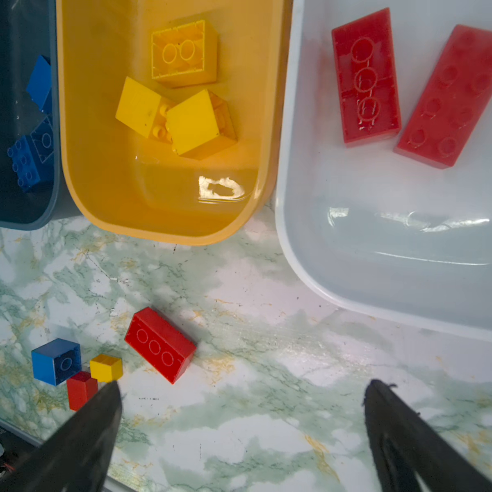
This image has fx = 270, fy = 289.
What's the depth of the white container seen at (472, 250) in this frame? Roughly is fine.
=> Around 17 cm.
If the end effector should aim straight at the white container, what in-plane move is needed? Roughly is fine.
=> 15 cm to the right / 0 cm up.
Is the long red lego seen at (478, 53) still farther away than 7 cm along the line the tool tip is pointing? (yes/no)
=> Yes.
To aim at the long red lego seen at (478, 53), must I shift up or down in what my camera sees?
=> Up.
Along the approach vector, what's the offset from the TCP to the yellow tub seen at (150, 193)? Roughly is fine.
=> Around 18 cm.
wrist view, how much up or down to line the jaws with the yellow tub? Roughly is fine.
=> 1 cm up.
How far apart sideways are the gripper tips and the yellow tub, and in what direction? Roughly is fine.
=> 8 cm to the left.
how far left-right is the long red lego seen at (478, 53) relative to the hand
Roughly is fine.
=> 13 cm to the right.
